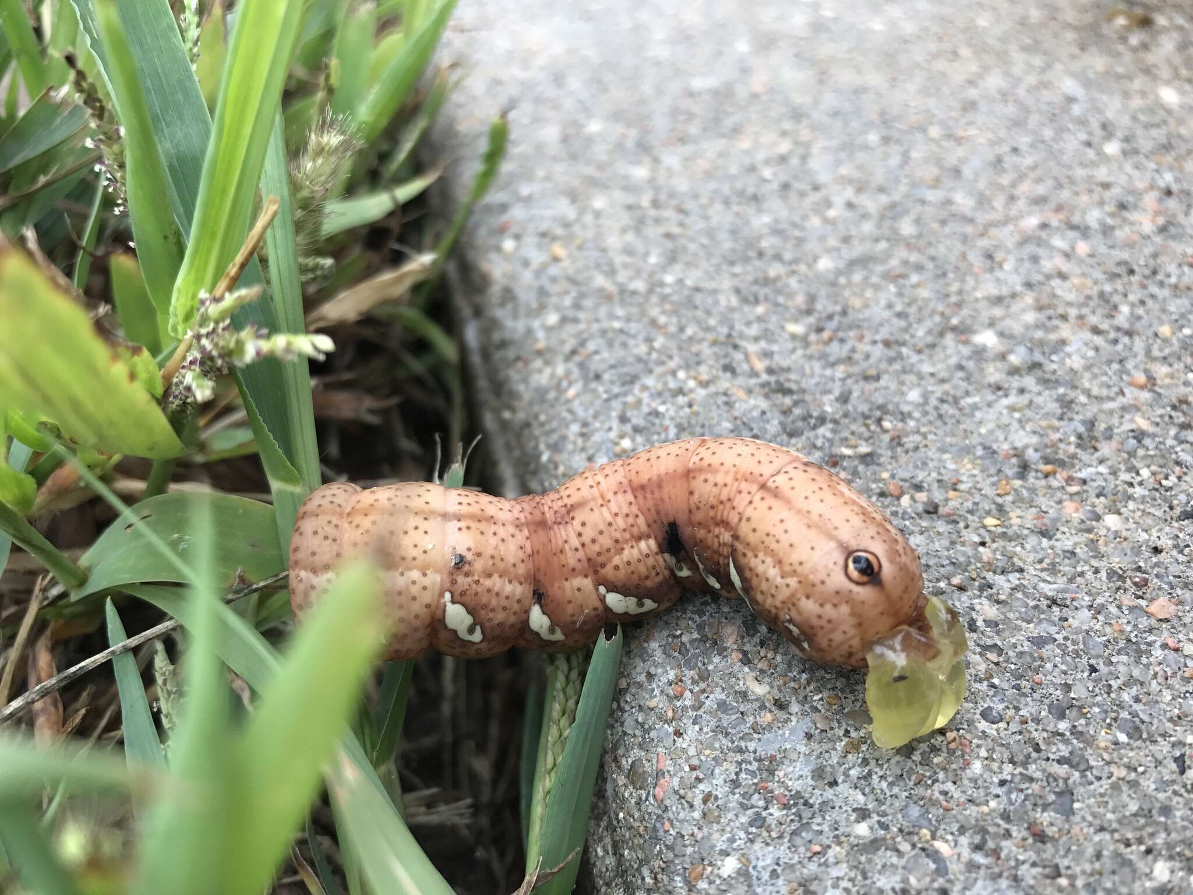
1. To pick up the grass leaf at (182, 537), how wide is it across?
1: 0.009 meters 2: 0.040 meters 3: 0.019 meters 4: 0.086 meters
1
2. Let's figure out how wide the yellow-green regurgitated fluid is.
0.010 meters
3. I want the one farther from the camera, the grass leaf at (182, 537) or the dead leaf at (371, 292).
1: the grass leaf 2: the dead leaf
2
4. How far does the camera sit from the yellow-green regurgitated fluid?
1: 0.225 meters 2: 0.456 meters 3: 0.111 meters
3
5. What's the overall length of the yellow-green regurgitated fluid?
0.014 meters
